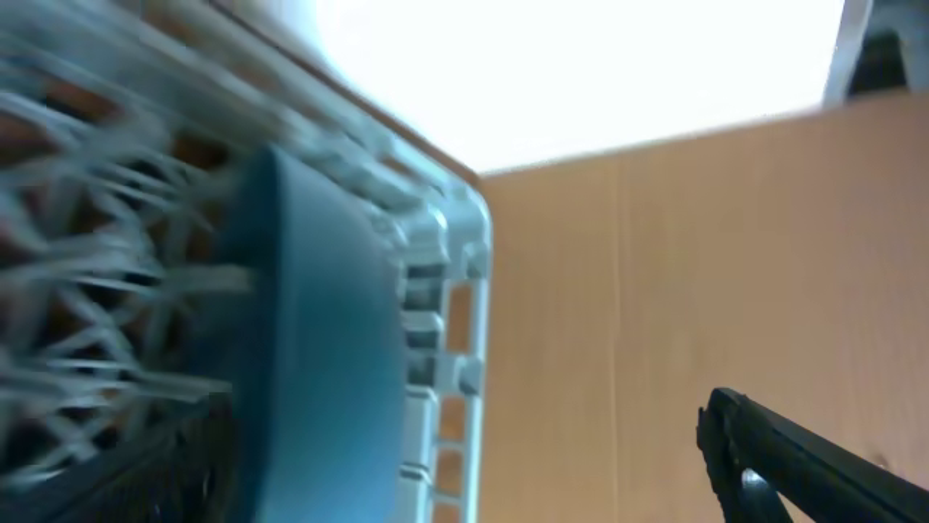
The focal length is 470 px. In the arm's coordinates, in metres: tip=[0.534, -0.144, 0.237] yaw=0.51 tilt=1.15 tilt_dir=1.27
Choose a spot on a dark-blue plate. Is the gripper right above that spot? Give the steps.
Dark-blue plate: pixel (321, 334)
Going straight down, the gripper lands at: (324, 422)
Error right in the image ≈ -0.002 m
Error up in the image ≈ 0.022 m
Image right, in the arm's axes = (cos(yaw), sin(yaw)) = (cos(0.51), sin(0.51)) = (0.873, 0.488)
Image up, in the arm's axes = (-sin(yaw), cos(yaw)) = (-0.488, 0.873)
Move = error right * image right + error up * image up = -0.002 * (0.873, 0.488) + 0.022 * (-0.488, 0.873) = (-0.012, 0.018) m
New position = tip + move = (0.534, -0.144) + (-0.012, 0.018) = (0.522, -0.126) m
Length of the move = sqrt((-0.012)^2 + 0.018^2) = 0.022 m
Lined up (within 0.02 m)? 0.022 >= 0.02, so no
